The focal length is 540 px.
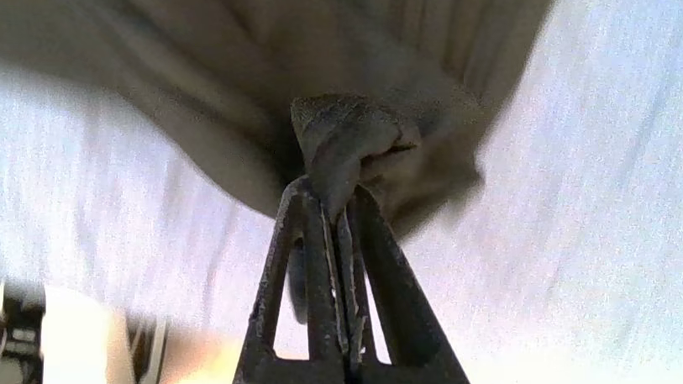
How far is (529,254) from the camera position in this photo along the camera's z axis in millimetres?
220

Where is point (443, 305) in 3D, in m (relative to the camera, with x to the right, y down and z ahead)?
(0.041, 0.047, 0.228)

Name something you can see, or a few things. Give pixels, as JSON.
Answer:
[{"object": "garment", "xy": [343, 135]}]

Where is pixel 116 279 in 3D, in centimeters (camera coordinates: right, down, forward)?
(-9.1, 3.5, 20.7)

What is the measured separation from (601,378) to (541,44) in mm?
155

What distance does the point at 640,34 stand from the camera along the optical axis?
0.19m

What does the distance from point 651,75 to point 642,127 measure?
18 millimetres

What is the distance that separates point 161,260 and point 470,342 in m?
0.14

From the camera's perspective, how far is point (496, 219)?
0.698ft

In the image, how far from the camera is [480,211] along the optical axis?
8.31 inches

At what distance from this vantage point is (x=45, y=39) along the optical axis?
0.512 ft

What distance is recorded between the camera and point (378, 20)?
166mm

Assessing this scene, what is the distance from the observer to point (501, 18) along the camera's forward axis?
7.16 inches

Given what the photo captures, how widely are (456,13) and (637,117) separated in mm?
78

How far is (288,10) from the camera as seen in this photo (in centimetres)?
15.8
